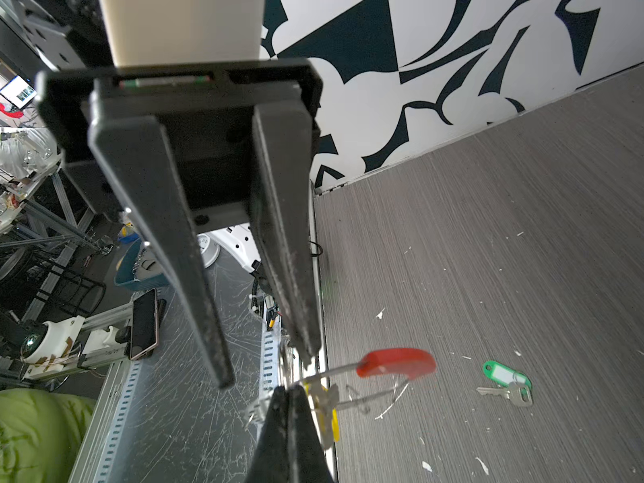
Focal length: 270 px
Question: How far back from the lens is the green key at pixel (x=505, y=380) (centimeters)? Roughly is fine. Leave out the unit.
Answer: 37

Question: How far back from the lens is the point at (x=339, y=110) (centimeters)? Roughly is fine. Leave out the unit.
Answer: 61

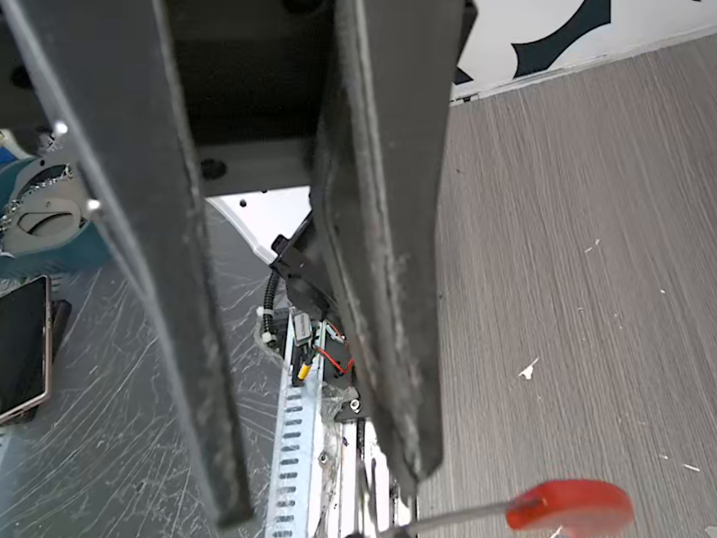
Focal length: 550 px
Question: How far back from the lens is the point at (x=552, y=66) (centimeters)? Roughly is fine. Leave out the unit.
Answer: 68

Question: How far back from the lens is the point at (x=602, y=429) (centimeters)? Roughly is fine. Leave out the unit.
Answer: 42

